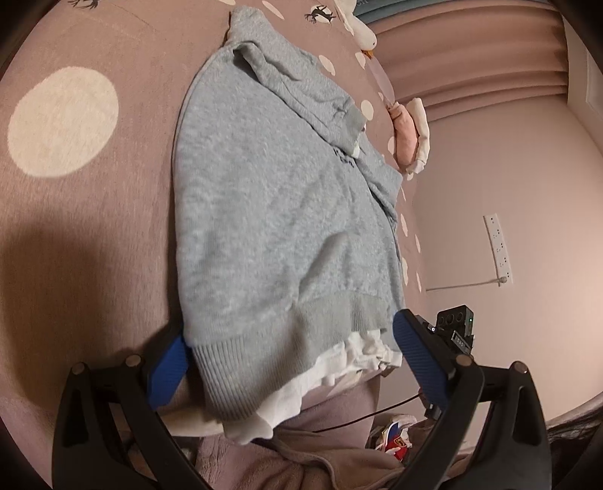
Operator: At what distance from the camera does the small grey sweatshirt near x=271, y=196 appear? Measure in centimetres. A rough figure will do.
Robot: 16cm
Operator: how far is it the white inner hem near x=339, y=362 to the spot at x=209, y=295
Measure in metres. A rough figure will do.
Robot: 0.13m
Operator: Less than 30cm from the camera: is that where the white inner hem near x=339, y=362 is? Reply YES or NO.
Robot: YES
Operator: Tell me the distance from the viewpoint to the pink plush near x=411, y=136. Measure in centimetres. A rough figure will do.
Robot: 68cm
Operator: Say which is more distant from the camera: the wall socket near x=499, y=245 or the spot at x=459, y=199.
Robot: the spot at x=459, y=199
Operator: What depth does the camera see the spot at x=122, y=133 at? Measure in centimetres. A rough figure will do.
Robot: 8cm
